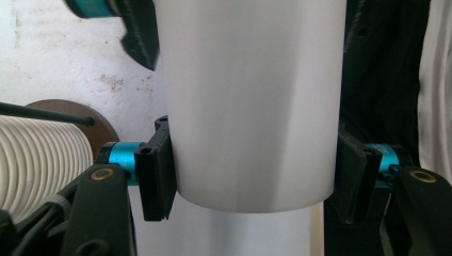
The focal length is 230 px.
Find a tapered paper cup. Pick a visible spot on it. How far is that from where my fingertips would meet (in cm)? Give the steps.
Where the fingertips would meet: pixel (245, 143), depth: about 11.4 cm
Tapered paper cup: pixel (251, 100), depth: about 6.6 cm
Forward = object depth - fingertip depth = 6.6 - 11.4 = -4.8 cm
Right of the fingertips: about -0.3 cm
Down from the fingertips: about -1.5 cm
Straight-line distance = sqrt(forward^2 + right^2 + down^2) = sqrt((-4.8)^2 + (-0.3)^2 + (-1.5)^2) = 5.0 cm
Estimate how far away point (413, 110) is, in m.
0.306
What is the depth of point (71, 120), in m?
0.167
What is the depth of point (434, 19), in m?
0.309
